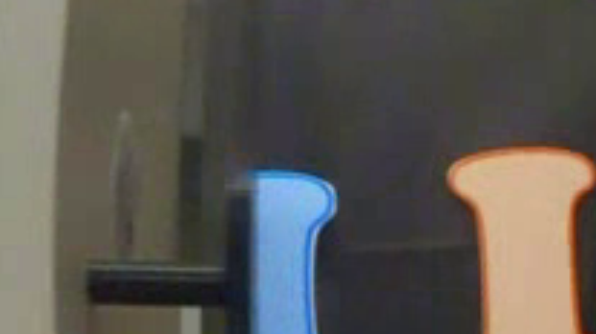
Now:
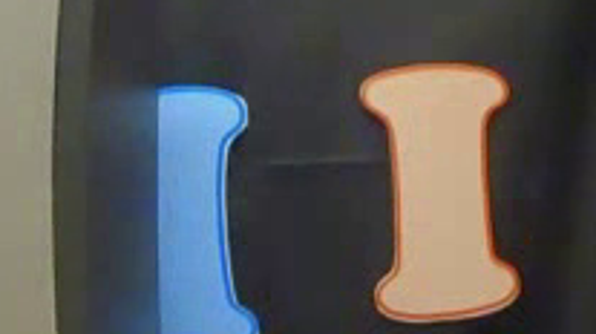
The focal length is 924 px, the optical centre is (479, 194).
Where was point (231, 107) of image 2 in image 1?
[320, 192]
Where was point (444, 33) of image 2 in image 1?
[531, 114]
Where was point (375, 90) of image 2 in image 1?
[463, 174]
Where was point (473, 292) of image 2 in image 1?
out of view
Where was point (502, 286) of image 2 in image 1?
out of view
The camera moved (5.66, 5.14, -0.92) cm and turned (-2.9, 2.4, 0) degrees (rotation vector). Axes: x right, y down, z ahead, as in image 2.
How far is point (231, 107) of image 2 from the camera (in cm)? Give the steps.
In image 1: (320, 192)
Lens distortion: too large to triangulate
Depth by eye ≈ 94.3 cm
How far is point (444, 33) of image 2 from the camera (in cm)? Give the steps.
In image 1: (531, 114)
Lens distortion: too large to triangulate
Depth by eye ≈ 102.1 cm
